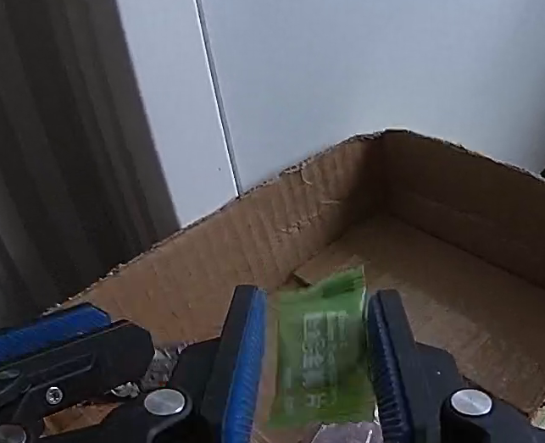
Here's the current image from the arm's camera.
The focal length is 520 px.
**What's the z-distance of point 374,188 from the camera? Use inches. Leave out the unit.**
12.4

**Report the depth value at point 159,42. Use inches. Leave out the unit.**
8.0

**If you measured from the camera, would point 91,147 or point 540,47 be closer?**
point 91,147

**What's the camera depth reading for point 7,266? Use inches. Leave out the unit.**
13.3

